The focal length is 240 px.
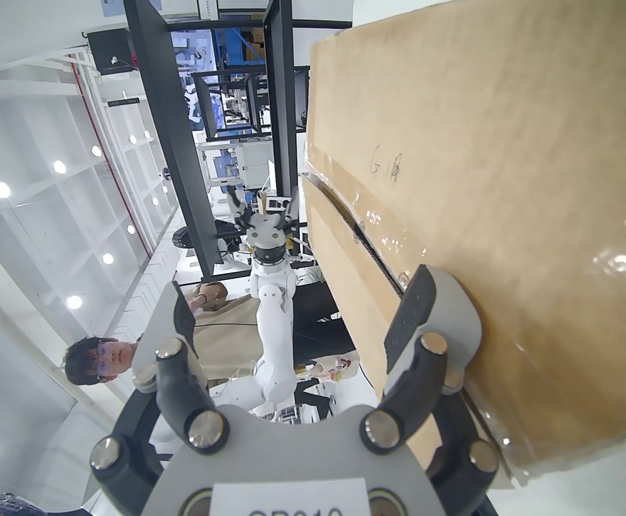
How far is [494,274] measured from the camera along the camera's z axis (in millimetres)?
75

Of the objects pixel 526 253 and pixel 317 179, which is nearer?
pixel 526 253

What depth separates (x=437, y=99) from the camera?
8.8 cm

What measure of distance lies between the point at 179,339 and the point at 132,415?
24 millimetres

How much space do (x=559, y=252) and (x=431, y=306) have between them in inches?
1.48

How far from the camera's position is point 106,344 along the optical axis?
3.324 ft

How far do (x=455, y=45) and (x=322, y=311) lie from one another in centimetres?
96.6

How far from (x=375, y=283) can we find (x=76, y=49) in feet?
14.375

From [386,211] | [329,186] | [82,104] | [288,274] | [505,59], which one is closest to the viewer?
[505,59]

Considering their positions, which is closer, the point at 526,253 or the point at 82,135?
the point at 526,253

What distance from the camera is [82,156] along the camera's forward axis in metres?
4.030

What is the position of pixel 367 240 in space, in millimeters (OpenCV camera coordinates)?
(40, -6, 154)

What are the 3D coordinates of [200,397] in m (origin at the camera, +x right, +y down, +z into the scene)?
(-0.030, 0.042, 0.065)

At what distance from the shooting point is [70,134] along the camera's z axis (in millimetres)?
3804

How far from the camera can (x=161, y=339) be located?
0.082 metres

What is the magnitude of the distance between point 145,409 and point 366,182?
0.147 meters

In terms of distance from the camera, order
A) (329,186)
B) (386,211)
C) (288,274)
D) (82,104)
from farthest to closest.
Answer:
(82,104)
(288,274)
(329,186)
(386,211)

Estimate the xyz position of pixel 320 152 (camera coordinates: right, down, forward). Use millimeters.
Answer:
(14, -91, 219)

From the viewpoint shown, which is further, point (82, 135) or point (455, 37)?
point (82, 135)

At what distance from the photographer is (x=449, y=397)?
77 mm

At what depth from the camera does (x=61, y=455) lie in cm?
280.4

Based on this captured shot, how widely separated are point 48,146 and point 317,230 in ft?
17.677

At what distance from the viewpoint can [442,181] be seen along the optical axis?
9.2 centimetres
